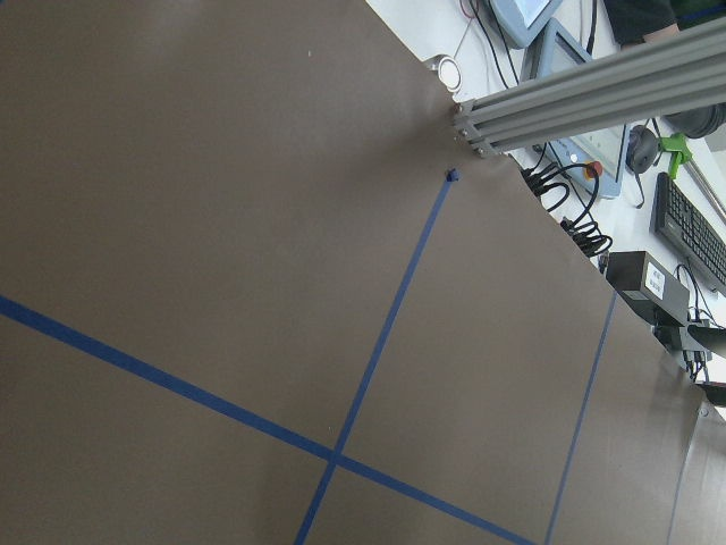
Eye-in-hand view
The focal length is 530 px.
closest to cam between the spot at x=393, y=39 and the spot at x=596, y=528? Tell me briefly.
The spot at x=393, y=39 is in front.

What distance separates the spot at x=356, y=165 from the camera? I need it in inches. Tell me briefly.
Estimated at 20.0 inches.

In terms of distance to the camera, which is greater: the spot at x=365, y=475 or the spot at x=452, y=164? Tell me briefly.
The spot at x=452, y=164 is the farther one.

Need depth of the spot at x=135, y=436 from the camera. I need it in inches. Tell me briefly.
Looks like 14.8 inches.

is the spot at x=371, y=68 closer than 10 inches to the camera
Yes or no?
No.

